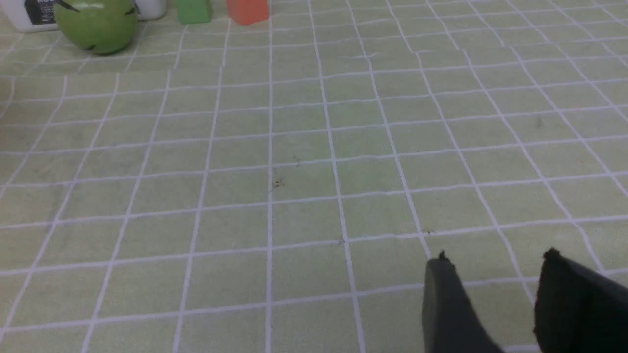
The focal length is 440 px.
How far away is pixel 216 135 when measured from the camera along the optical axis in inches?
14.36

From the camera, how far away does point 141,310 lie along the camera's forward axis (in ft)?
0.818

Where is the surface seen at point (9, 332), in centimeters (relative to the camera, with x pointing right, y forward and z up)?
(-17.1, 24.2, -8.1)

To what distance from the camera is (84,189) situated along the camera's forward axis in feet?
1.065

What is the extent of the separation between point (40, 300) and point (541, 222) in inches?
11.93

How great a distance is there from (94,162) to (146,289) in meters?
0.140

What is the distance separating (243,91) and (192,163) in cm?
10.3

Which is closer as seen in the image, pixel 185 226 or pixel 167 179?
pixel 185 226

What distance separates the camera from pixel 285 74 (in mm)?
431

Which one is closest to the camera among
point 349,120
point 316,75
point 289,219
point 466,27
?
point 289,219

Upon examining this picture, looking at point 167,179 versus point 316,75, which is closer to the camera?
point 167,179

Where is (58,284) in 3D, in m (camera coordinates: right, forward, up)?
(-0.157, 0.264, -0.059)

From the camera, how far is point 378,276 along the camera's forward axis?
25.7cm

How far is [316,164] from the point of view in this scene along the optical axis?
13.06 inches

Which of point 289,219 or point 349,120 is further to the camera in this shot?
point 349,120

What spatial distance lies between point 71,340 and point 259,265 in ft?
0.346

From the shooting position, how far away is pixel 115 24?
1.491 ft

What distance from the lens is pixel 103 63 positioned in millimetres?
468

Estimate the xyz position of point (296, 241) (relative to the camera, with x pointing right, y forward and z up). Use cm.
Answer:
(-1.7, 27.9, -3.6)

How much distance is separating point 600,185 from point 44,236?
1.218ft

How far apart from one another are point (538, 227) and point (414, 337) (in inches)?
4.41

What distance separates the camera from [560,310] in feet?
0.318

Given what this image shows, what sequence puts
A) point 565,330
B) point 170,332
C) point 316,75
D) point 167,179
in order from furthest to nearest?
point 316,75, point 167,179, point 170,332, point 565,330
